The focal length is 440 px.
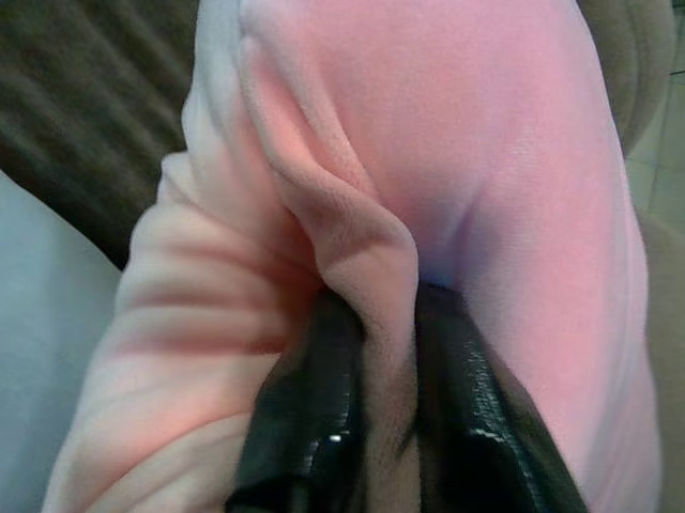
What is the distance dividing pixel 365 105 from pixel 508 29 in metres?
0.04

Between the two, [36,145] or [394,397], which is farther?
[36,145]

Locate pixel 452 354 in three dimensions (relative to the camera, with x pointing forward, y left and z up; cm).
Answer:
(6.7, -1.6, -1.5)

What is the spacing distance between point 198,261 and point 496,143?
76 millimetres

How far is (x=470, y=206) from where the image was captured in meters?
0.09

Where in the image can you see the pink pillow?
(427, 160)

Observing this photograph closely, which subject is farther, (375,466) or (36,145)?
(36,145)

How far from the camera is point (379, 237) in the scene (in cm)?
8.0

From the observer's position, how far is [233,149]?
100 mm

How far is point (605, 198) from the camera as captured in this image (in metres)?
0.11

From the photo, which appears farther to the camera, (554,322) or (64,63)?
(64,63)

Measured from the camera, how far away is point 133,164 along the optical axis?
288 millimetres

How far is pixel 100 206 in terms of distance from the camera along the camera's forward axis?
0.28m

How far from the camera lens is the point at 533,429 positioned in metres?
0.06

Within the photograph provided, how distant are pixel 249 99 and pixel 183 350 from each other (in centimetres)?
6.1

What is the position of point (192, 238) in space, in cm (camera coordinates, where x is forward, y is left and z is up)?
(11.3, 4.0, 0.5)

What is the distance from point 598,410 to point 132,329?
11.5cm

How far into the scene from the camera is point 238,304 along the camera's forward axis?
0.11 meters
